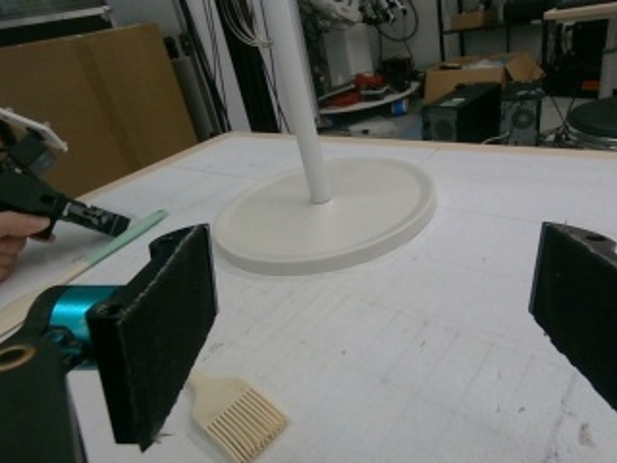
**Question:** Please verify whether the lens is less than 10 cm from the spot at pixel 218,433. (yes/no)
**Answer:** no

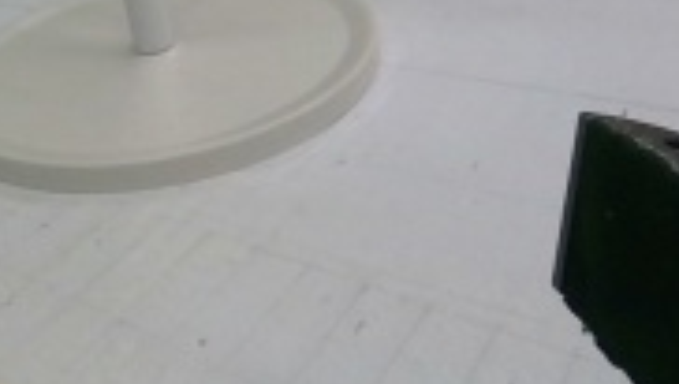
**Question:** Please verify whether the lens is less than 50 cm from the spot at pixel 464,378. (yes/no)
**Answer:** yes

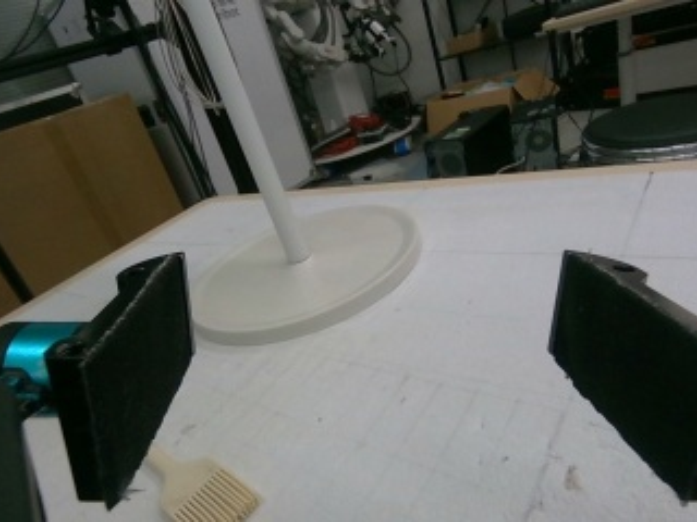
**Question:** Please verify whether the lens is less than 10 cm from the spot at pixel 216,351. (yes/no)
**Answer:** no

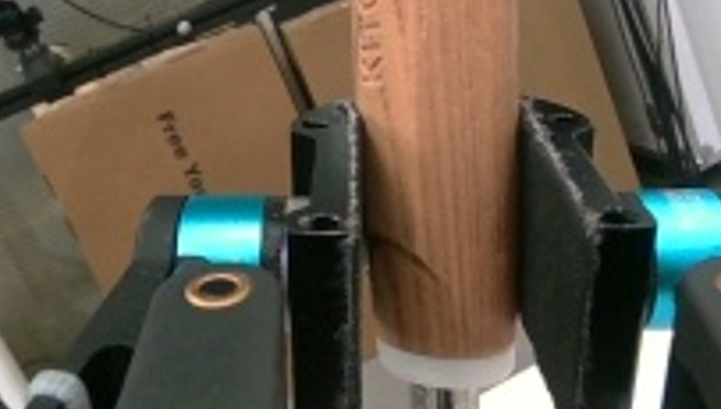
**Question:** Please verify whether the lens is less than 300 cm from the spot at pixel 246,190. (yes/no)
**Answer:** yes

